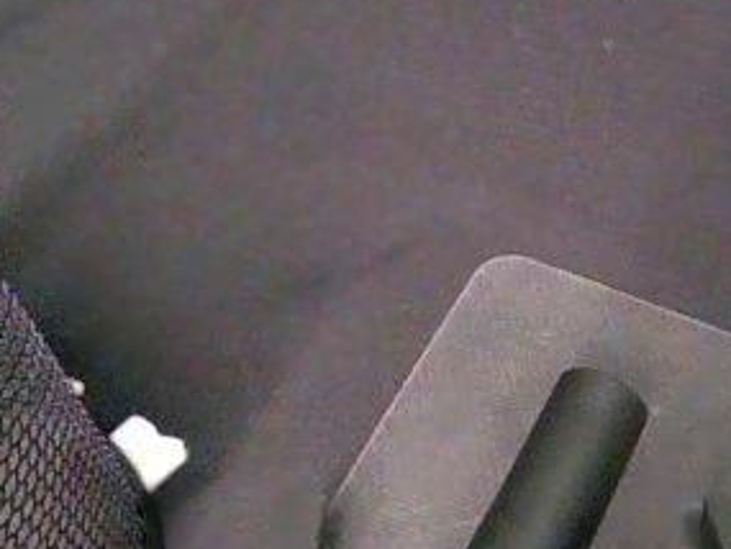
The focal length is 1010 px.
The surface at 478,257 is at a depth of 0.232 metres.
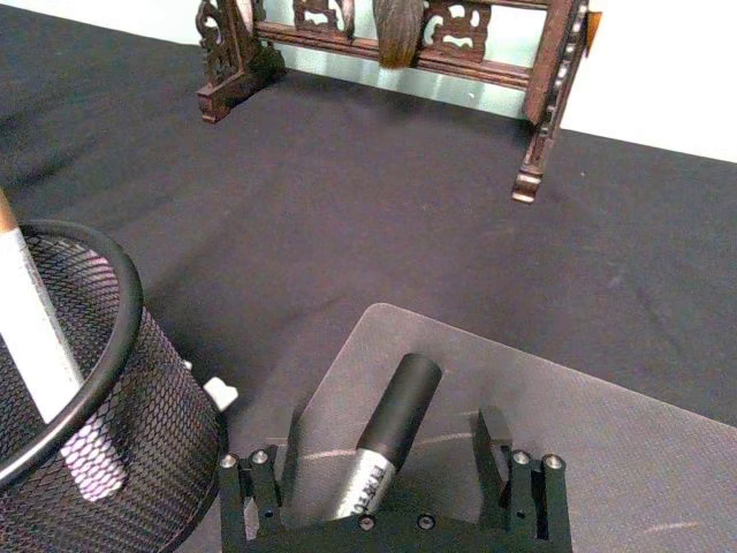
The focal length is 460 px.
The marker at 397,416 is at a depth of 0.177 metres.
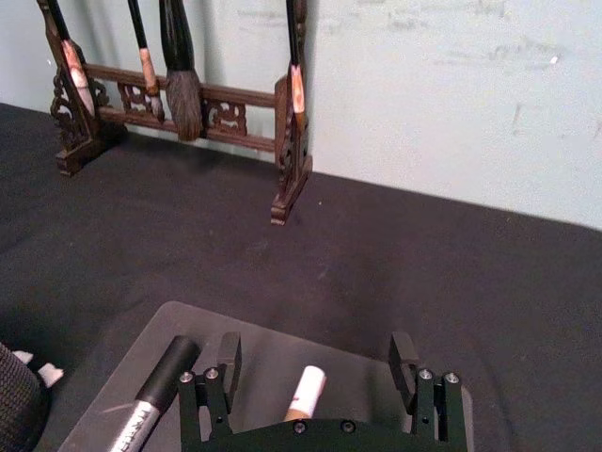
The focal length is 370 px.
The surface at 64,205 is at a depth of 0.372 metres.
